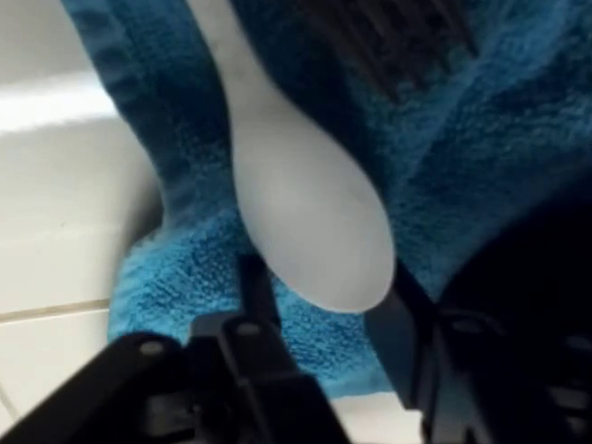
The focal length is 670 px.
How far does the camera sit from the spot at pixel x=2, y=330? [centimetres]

19.7

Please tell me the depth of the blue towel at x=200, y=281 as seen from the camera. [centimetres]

16.8

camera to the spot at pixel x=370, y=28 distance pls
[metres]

0.134

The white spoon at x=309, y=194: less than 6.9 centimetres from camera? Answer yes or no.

No.

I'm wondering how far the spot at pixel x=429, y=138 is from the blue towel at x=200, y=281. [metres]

0.065

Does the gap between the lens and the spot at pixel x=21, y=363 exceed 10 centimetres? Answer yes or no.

Yes.

